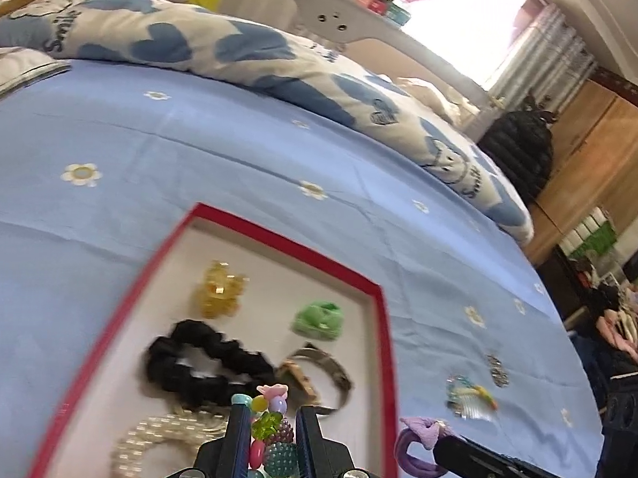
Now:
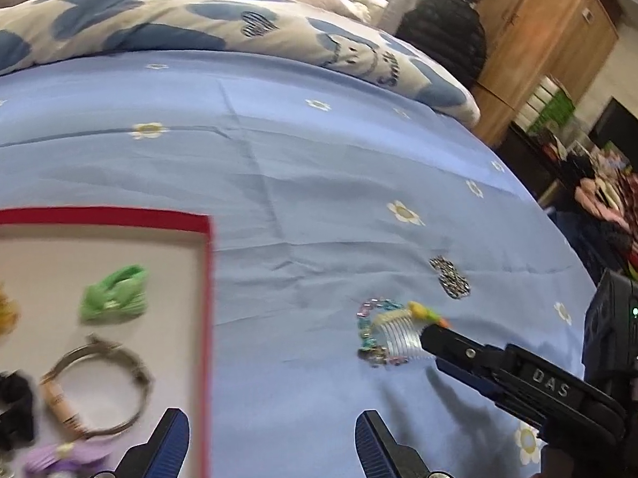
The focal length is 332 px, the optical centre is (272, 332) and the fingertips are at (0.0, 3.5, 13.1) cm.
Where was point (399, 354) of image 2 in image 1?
[468, 412]
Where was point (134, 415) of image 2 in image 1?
[337, 407]
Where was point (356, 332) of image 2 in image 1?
[446, 391]
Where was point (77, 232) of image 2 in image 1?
[279, 257]
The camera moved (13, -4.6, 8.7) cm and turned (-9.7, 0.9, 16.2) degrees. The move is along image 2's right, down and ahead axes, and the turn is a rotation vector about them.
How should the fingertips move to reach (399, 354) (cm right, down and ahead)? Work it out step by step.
Match in image 1: (468, 412)
Lens distortion: too large to triangulate
Depth ~ 24.7 cm
Right of the camera ~ 10.0 cm
Down from the camera ~ 1.7 cm
Offset = (right, down, depth) - fingertips = (10.0, 1.7, 24.7) - (0.0, 3.5, 13.1) = (10.0, -1.8, 11.6) cm
Would closing now pinch that exact spot? no
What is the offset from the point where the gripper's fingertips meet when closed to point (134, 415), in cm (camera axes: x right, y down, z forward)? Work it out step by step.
Match in image 1: (337, 407)
Lens distortion: too large to triangulate
Depth ~ 16.6 cm
Right of the camera ~ -7.5 cm
Down from the camera ~ 4.6 cm
Offset = (right, down, depth) - fingertips = (-7.5, 4.6, 16.6) - (0.0, 3.5, 13.1) = (-7.5, 1.1, 3.5) cm
Would closing now pinch that exact spot? no
